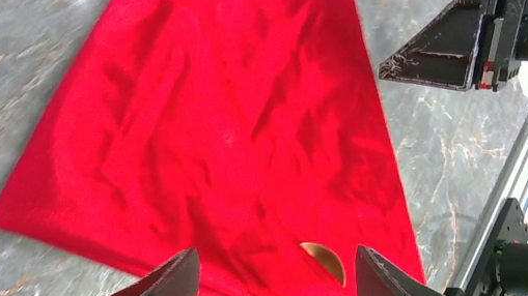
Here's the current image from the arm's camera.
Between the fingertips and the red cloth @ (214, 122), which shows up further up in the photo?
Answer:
The red cloth @ (214, 122) is further up in the photo.
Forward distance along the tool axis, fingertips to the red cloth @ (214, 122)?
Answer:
Approx. 5.0 in.
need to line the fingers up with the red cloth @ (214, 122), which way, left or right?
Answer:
I'd say left.
